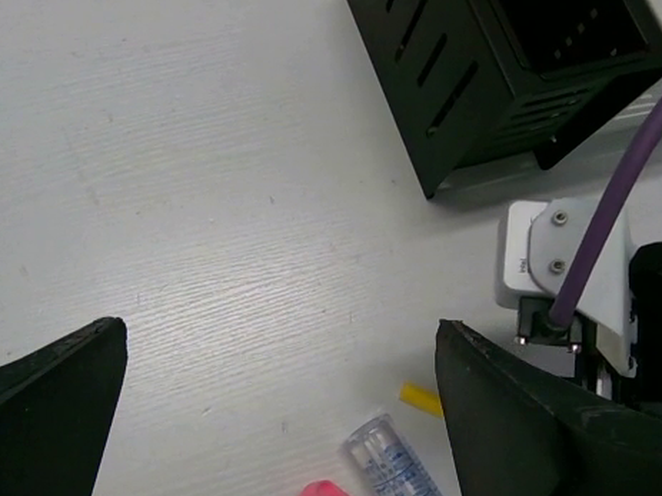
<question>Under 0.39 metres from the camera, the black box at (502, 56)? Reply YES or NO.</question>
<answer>YES</answer>
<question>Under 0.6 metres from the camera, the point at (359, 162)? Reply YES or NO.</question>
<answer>YES</answer>
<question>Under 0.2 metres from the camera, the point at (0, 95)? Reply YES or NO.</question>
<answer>NO</answer>
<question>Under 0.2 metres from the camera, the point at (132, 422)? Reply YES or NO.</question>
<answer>NO</answer>
